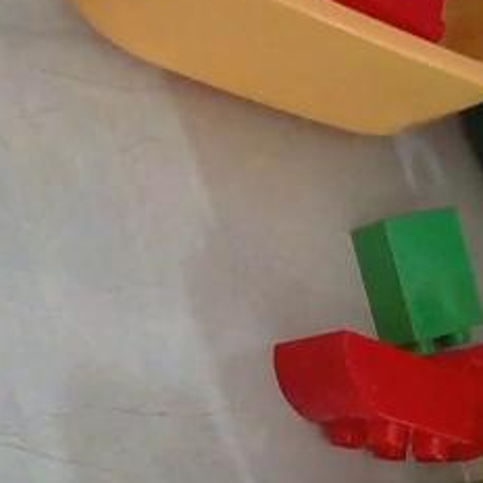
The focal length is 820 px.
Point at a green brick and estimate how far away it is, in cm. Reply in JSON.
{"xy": [413, 257], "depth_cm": 24.6}
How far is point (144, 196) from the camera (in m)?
0.225
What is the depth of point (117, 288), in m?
0.216
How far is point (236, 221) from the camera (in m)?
0.238
